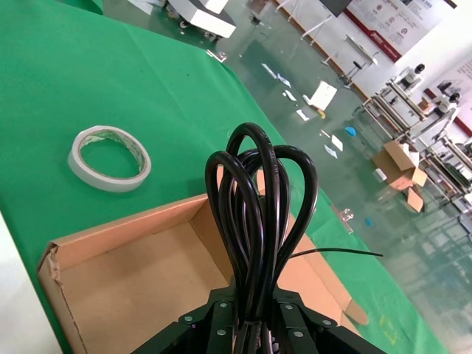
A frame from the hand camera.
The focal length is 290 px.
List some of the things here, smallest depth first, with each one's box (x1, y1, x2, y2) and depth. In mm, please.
1. open cardboard box: [38, 195, 369, 354]; 260 mm
2. white tape roll: [68, 125, 151, 192]; 306 mm
3. brown cardboard box: [372, 141, 427, 190]; 3737 mm
4. white paper: [308, 80, 337, 111]; 3796 mm
5. white paper: [331, 134, 344, 151]; 3824 mm
6. brown cardboard box: [418, 97, 434, 114]; 5656 mm
7. wall poster: [344, 0, 457, 62]; 6545 mm

